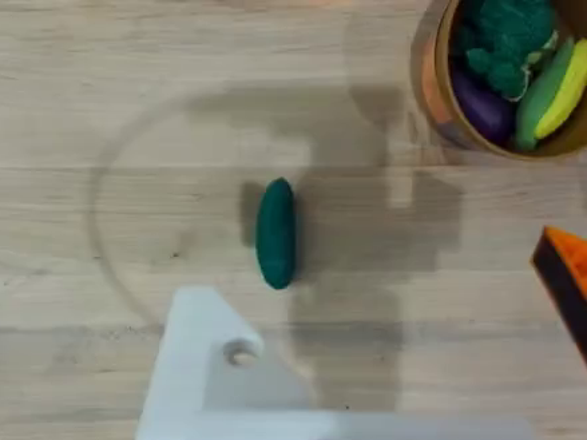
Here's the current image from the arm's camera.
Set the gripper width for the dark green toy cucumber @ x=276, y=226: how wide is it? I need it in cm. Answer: around 3.2 centimetres
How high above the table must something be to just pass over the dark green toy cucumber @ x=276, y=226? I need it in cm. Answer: around 3.4 centimetres
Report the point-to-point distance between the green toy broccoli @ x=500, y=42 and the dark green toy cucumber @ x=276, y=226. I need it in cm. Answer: around 21.5 centimetres
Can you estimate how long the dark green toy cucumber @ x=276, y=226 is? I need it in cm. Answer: around 8.9 centimetres
